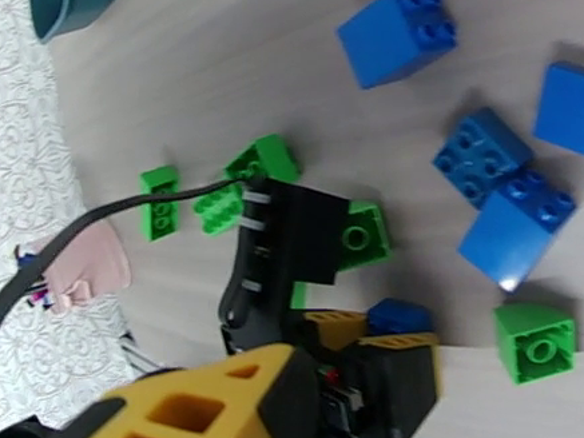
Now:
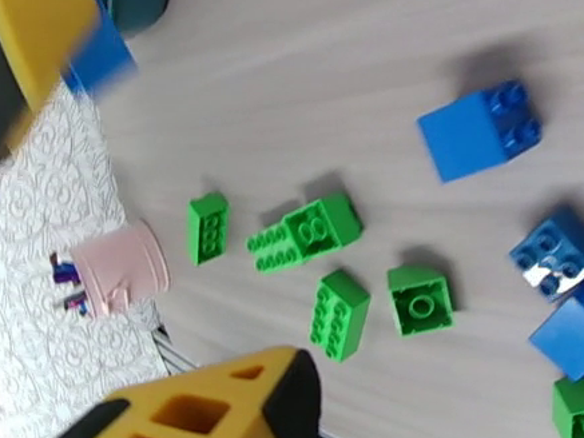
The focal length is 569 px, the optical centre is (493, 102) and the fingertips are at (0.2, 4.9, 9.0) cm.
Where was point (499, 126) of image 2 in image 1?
[411, 21]
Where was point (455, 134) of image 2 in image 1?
[371, 37]
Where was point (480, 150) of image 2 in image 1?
[395, 49]
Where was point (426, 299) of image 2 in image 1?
[360, 230]
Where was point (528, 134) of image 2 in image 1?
[442, 32]
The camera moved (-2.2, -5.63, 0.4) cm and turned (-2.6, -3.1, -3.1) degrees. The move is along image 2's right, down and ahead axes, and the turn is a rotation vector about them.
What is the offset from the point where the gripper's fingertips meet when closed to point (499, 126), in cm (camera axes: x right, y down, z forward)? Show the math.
Match in image 1: (411, 21)
Lens distortion: small
Without the rotation = (411, 21) rotated by (2.6, 3.1, 3.1) degrees = (447, -8)
Shift in y = -8 - 126 = -134 px
Pixels from centre = -8 - 102 = -110 px
Depth = (focal length * move down - pixels from centre * move ahead) / shift = (569 * (-5.63) - (-110) * 0.4) / (-134) = (-3203.47 - (-44)) / (-134) = -3159.47 / (-134) = 23.6 cm
Right of the camera = (x - centre x) * depth / focal length = (499 - 493) * 23.6 / 569 = 0.2 cm
Down from the camera = (y - centre y) * depth / focal length = (126 - 102) * 23.6 / 569 = 1.0 cm
Offset = (right, down, depth) - fingertips = (0.2, 1.0, 23.6) - (0.2, 4.9, 9.0) = (0.0, -3.9, 14.6) cm
Between the fingers? no
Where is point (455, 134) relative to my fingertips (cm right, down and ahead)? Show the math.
Match in image 1: (371, 37)
Lens distortion: small
Without the rotation = (371, 37) rotated by (2.6, 3.1, 3.1) degrees = (407, 6)
Shift in y = 6 - 134 = -128 px
Pixels from centre = 6 - 102 = -96 px
Depth = (focal length * move down - pixels from centre * move ahead) / shift = (569 * (-5.63) - (-96) * 0.4) / (-128) = (-3203.47 - (-38.4)) / (-128) = -3165.07 / (-128) = 24.7 cm
Right of the camera = (x - centre x) * depth / focal length = (455 - 493) * 24.7 / 569 = -1.6 cm
Down from the camera = (y - centre y) * depth / focal length = (134 - 102) * 24.7 / 569 = 1.4 cm
Offset = (right, down, depth) - fingertips = (-1.6, 1.4, 24.7) - (0.2, 4.9, 9.0) = (-1.8, -3.5, 15.7) cm
Between the fingers? no
